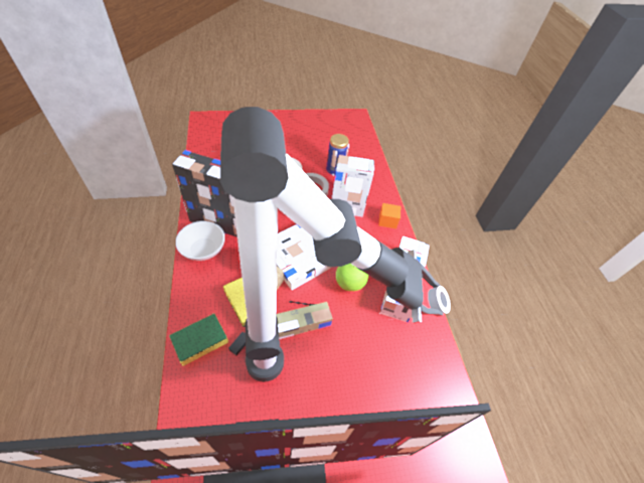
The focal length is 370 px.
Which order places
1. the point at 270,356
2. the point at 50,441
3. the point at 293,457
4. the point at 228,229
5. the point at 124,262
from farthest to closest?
the point at 124,262
the point at 228,229
the point at 270,356
the point at 293,457
the point at 50,441

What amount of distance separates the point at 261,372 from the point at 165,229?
1.645m

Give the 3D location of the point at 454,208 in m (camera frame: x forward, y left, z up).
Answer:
(2.462, -0.875, 0.216)

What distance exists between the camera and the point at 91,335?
1756 mm

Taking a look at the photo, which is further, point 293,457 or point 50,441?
point 293,457

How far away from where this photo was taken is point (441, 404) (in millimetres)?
786

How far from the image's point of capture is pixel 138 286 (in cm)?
193.2

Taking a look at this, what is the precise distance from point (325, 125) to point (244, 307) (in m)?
0.779

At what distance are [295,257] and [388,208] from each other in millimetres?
309

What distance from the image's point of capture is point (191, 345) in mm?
790

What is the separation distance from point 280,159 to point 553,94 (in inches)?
74.25

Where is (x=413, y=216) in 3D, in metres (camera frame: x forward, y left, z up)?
(2.388, -0.584, 0.158)

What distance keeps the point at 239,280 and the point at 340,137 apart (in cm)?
52.3

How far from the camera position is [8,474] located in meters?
1.409

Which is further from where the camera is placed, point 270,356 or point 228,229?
point 228,229

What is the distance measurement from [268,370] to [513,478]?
1384mm

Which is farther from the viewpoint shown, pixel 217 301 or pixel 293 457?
pixel 217 301

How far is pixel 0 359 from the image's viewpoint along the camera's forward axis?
1657mm

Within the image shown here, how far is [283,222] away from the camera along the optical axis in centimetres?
105.3

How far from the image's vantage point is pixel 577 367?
1.853 meters

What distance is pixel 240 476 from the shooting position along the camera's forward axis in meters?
0.671

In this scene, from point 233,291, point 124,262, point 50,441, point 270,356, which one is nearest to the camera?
point 50,441

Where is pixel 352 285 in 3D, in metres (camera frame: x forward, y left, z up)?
(0.887, -0.073, -0.104)
